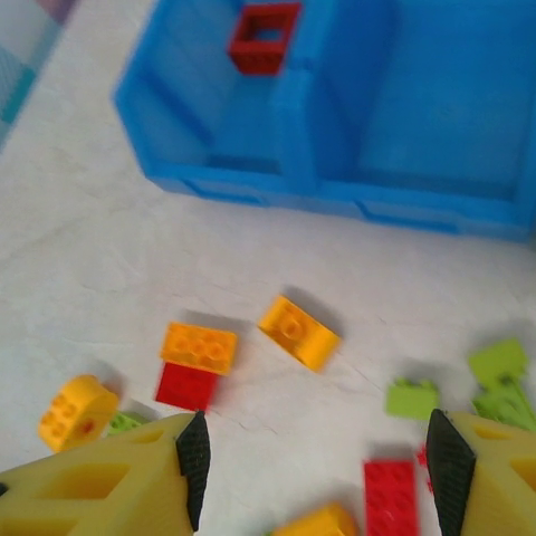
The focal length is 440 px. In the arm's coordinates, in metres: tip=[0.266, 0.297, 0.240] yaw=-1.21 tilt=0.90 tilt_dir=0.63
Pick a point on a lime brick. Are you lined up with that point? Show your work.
Lime brick: at (413, 398)
Spot straight below the gripper: (423, 445)
Error right in the picture ≈ -0.001 m
Error up in the picture ≈ 0.027 m
Picture right, in the arm's axes = (cos(yaw), sin(yaw)) = (cos(-1.21), sin(-1.21)) = (0.353, -0.936)
Picture up, in the arm's axes = (-sin(yaw), cos(yaw)) = (0.936, 0.353)
Move = error right · picture right + error up · picture up = -0.001 · (0.353, -0.936) + 0.027 · (0.936, 0.353) = (0.025, 0.010) m
Goal = tip + move = (0.266, 0.297) + (0.025, 0.010) = (0.291, 0.307) m
Distance to move = √(0.025² + 0.010²) = 0.027 m
Lined up (within 0.02 m)? 0.027 ≥ 0.02, so no
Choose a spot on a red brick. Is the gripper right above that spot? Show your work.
Red brick: at (391, 495)
Spot straight below the gripper: (423, 445)
Error right in the picture ≈ -0.020 m
Error up in the picture ≈ -0.029 m
Picture right, in the arm's axes = (cos(yaw), sin(yaw)) = (cos(-1.21), sin(-1.21)) = (0.353, -0.936)
Picture up, in the arm's axes = (-sin(yaw), cos(yaw)) = (0.936, 0.353)
Move = error right · picture right + error up · picture up = -0.020 · (0.353, -0.936) + (-0.029) · (0.936, 0.353) = (-0.034, 0.008) m
Goal = tip + move = (0.266, 0.297) + (-0.034, 0.008) = (0.232, 0.305) m
Distance to move = √((-0.034)² + 0.008²) = 0.035 m
Lined up (within 0.02 m)? 0.035 ≥ 0.02, so no
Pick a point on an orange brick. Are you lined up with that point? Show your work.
Orange brick: at (299, 332)
Spot straight below the gripper: (423, 445)
Error right in the picture ≈ -0.078 m
Error up in the picture ≈ 0.077 m
Picture right, in the arm's axes = (cos(yaw), sin(yaw)) = (cos(-1.21), sin(-1.21)) = (0.353, -0.936)
Picture up, in the arm's axes = (-sin(yaw), cos(yaw)) = (0.936, 0.353)
Move = error right · picture right + error up · picture up = -0.078 · (0.353, -0.936) + 0.077 · (0.936, 0.353) = (0.045, 0.100) m
Goal = tip + move = (0.266, 0.297) + (0.045, 0.100) = (0.311, 0.397) m
Distance to move = √(0.045² + 0.100²) = 0.110 m
Lined up (within 0.02 m)? 0.110 ≥ 0.02, so no
